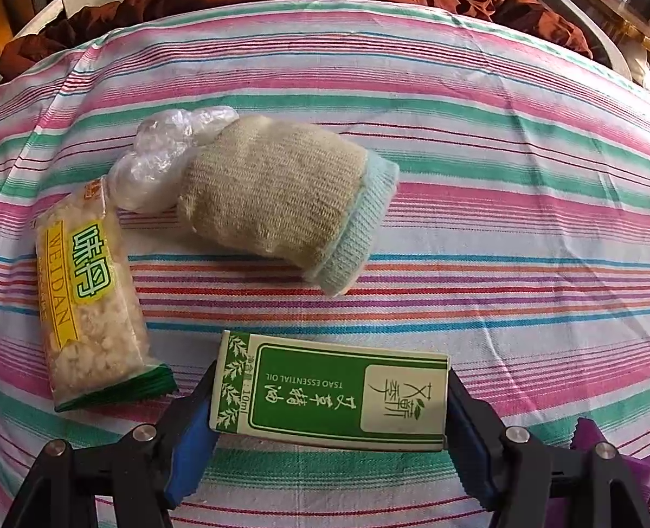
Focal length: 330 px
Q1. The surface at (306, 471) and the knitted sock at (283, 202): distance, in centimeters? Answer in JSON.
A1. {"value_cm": 9.4}

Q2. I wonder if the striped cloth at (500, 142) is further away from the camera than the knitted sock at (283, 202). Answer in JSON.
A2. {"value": true}

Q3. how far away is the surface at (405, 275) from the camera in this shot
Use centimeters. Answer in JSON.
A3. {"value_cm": 13.3}

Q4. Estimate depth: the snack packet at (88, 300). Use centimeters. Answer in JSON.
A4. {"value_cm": 10.4}

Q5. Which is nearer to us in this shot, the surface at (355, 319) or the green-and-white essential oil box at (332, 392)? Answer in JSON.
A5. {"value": "green-and-white essential oil box at (332, 392)"}

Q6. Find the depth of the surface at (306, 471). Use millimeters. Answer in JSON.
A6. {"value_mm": 102}

